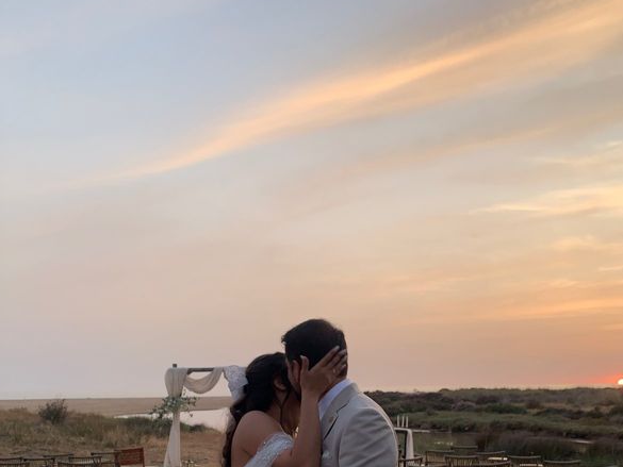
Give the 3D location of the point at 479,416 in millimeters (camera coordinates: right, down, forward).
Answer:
(6209, 6766, 33030)

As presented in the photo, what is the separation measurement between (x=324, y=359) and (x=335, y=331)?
0.08 metres

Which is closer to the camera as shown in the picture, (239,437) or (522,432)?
(239,437)

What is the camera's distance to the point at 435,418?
31816 millimetres

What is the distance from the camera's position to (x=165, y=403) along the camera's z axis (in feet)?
45.9

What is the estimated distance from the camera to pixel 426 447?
1911cm

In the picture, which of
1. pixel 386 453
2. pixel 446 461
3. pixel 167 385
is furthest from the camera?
pixel 167 385

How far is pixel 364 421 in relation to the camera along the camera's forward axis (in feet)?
6.68

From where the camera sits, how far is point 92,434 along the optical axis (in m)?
23.1

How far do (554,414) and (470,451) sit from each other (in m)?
21.1

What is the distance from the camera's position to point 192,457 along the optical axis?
63.9ft

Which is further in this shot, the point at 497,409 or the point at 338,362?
the point at 497,409

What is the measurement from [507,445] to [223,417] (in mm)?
17139

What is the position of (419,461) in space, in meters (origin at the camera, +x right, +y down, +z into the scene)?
(1.29, 2.74, 10.74)

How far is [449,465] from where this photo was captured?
10.5 m

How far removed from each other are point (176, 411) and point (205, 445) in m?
9.56

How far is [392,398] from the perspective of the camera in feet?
157

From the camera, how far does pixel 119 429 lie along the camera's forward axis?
24.4 meters

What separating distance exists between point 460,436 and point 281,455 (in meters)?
22.3

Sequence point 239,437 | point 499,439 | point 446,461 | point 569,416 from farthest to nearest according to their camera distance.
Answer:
point 569,416, point 499,439, point 446,461, point 239,437

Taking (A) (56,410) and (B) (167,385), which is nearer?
(B) (167,385)

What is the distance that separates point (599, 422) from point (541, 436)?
26.3 ft

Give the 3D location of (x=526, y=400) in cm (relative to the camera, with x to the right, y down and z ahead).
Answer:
(1167, 908, 4857)
